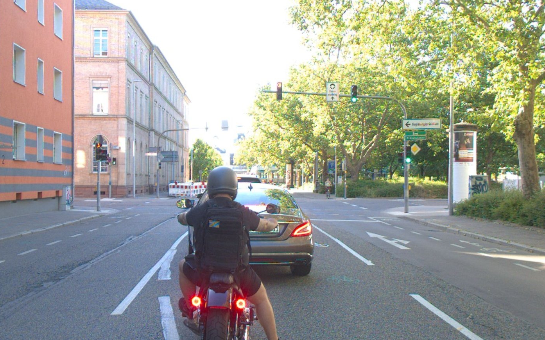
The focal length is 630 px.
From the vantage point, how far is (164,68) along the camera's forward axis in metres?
68.9

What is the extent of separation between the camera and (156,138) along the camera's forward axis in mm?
62428

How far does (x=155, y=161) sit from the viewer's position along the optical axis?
62.9m

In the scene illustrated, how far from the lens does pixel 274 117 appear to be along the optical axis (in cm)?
7685

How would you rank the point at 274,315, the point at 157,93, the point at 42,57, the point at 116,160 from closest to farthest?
the point at 274,315, the point at 42,57, the point at 116,160, the point at 157,93

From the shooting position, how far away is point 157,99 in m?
63.9

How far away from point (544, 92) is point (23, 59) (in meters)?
19.3

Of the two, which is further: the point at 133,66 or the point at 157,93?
the point at 157,93

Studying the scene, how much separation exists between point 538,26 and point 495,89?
3164 millimetres

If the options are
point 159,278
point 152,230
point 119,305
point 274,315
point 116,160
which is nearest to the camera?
point 274,315

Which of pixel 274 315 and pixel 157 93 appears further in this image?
pixel 157 93

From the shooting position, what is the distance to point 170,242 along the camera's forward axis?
50.4ft

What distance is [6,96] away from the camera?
72.8 ft

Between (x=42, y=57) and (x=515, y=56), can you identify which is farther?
(x=42, y=57)

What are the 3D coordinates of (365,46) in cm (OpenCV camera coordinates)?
(400, -509, 2743)

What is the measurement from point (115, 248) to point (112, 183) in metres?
34.4

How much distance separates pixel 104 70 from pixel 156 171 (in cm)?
1694

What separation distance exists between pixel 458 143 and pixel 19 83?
21076 millimetres

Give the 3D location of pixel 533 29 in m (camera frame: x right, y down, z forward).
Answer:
(7.34, -3.79, 18.05)

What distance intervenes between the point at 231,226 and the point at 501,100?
17.9 metres

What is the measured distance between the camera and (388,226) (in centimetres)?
2224

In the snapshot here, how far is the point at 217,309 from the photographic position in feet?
14.2

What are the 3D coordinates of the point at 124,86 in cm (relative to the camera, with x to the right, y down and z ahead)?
(-1128, -607, 4790)
